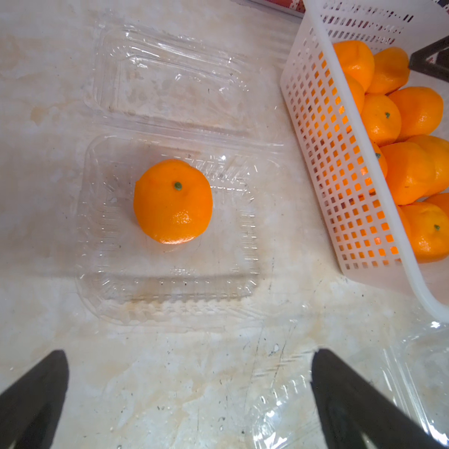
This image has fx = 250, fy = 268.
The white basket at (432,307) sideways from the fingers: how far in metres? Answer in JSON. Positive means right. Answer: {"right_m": 0.190}
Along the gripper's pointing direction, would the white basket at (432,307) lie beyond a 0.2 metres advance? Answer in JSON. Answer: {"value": false}
